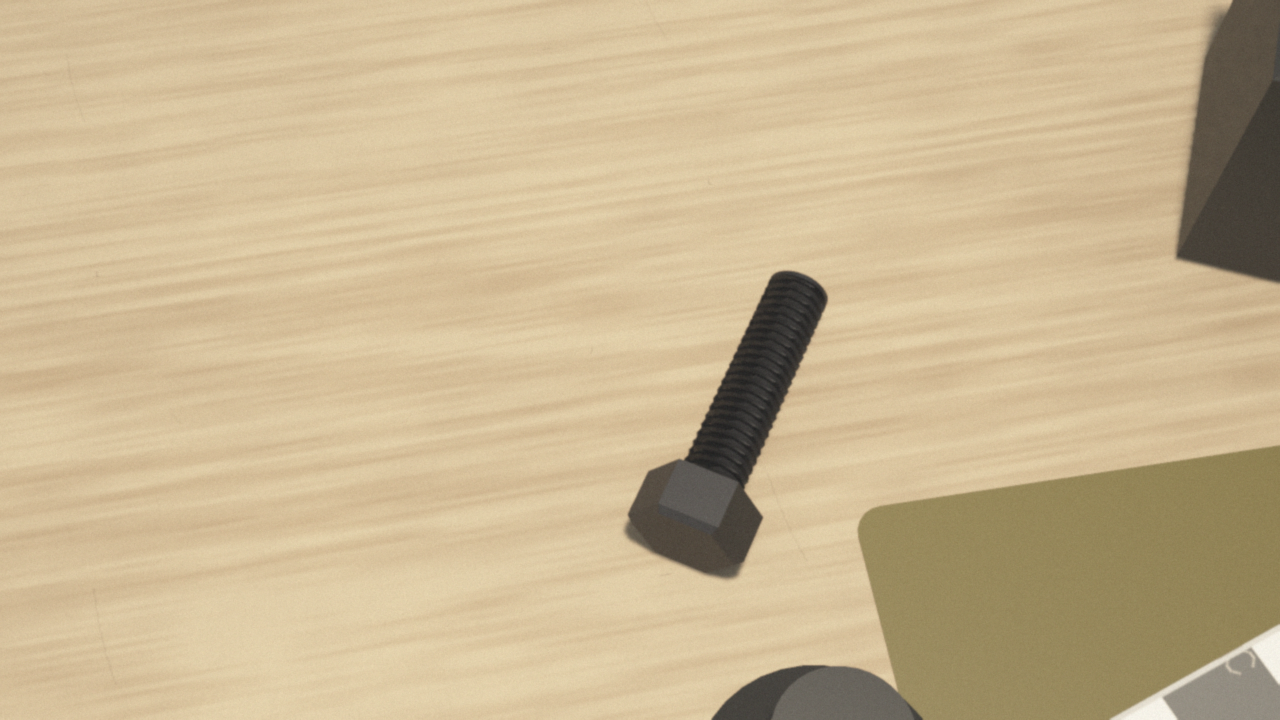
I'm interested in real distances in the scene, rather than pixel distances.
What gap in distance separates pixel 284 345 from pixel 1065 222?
10.05 inches

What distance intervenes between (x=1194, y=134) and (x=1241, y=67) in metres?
0.05

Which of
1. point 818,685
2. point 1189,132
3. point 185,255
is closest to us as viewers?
point 818,685

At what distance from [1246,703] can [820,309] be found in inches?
12.83

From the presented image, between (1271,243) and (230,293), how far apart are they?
0.33 metres

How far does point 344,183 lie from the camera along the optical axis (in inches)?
22.33

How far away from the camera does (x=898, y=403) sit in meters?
0.53

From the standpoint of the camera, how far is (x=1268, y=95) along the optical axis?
1.597 feet

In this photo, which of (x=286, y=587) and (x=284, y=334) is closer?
(x=286, y=587)

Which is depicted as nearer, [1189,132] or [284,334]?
[284,334]

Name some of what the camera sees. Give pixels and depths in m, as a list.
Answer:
- bolt [731,437]: 0.497 m

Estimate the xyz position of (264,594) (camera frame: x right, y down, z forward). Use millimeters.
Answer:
(-108, 67, 496)

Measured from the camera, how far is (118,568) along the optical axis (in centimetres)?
49.8

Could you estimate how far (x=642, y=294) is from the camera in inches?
21.62

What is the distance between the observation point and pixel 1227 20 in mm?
575

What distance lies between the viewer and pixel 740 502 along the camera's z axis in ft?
1.59

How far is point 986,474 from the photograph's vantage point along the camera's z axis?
521 mm

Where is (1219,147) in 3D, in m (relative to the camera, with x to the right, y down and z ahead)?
(0.179, -0.066, 0.533)
